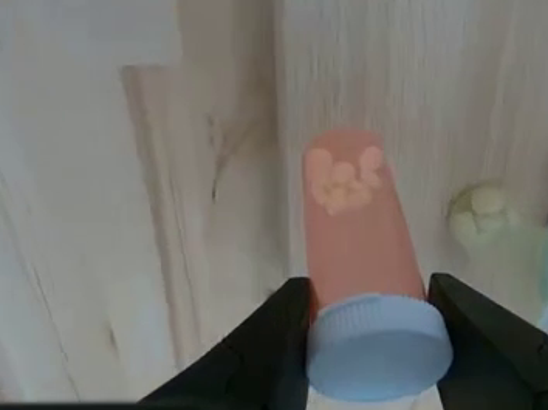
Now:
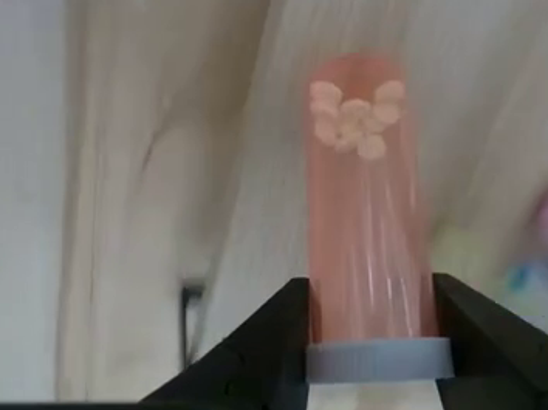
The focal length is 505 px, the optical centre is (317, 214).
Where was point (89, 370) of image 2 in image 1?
hidden
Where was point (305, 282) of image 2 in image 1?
on the gripper
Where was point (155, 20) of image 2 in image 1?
[193, 75]
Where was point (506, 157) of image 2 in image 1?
[518, 111]
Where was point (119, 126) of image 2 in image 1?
[185, 167]
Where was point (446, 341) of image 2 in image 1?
on the gripper
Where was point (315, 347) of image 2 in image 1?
moved
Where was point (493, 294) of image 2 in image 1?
[541, 238]
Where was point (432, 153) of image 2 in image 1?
[448, 126]
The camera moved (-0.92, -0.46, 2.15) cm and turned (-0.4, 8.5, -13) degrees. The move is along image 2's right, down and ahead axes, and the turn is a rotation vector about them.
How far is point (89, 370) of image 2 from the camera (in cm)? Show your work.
Match in image 1: hidden, so can't triangulate
Depth ≈ 21.8 cm
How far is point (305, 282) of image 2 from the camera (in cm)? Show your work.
Match in image 1: it moves with the camera, so can't triangulate
Depth ≈ 10.5 cm
